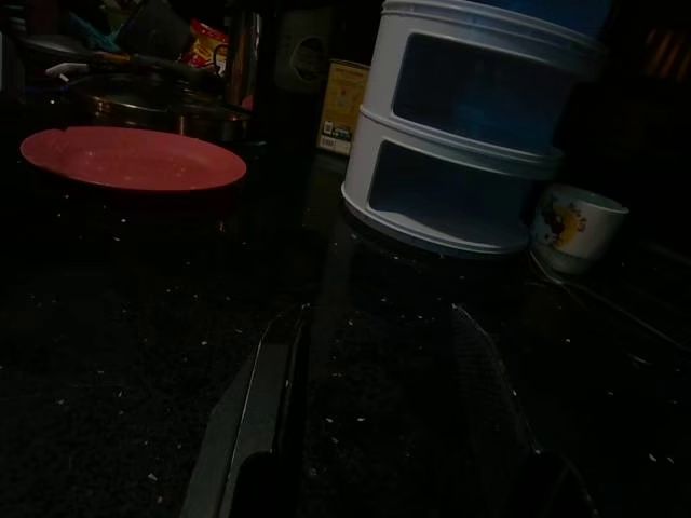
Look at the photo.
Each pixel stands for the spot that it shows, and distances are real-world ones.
Checking: how far is the point at (x=363, y=322) from the point at (x=193, y=153)? Say it as you would aloud.
Thirty-five centimetres
Of the point at (x=193, y=153) and the point at (x=369, y=196), which one is farther from the camera?
The point at (x=193, y=153)
How far away does the point at (x=363, y=322) sit from the point where this was shot? Say it as you would aloud.
Thirty centimetres
How much further from the camera does the point at (x=549, y=140) appear to be than the point at (x=265, y=354)? Say it as you would aloud.
Forty-one centimetres
